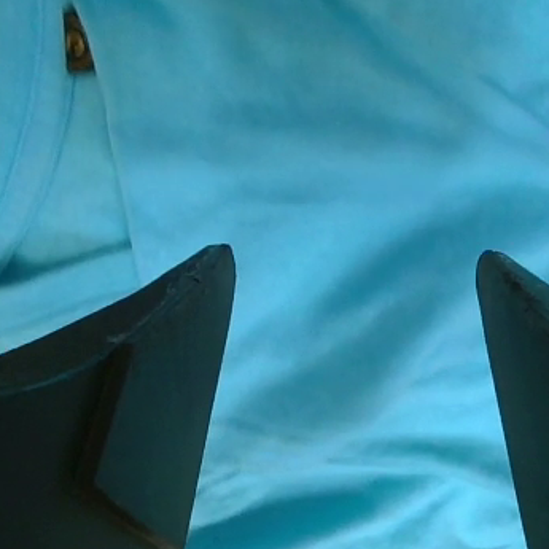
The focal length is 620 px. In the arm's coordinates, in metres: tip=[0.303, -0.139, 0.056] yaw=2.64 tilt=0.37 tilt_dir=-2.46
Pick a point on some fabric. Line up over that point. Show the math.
Fabric: at (409, 34)
Going straight down, the gripper lands at: (337, 180)
Error right in the image ≈ 0.019 m
Error up in the image ≈ 0.044 m
Image right, in the arm's axes = (cos(yaw), sin(yaw)) = (cos(2.64), sin(2.64)) = (-0.877, 0.481)
Image up, in the arm's axes = (-sin(yaw), cos(yaw)) = (-0.481, -0.877)
Move = error right × image right + error up × image up = 0.019 × (-0.877, 0.481) + 0.044 × (-0.481, -0.877) = (-0.038, -0.029) m
Goal = tip + move = (0.303, -0.139) + (-0.038, -0.029) = (0.265, -0.168) m
Length of the move = √((-0.038)² + (-0.029)²) = 0.048 m
Lined up before moving (within 0.02 m)? 0.048 ≥ 0.02, so no
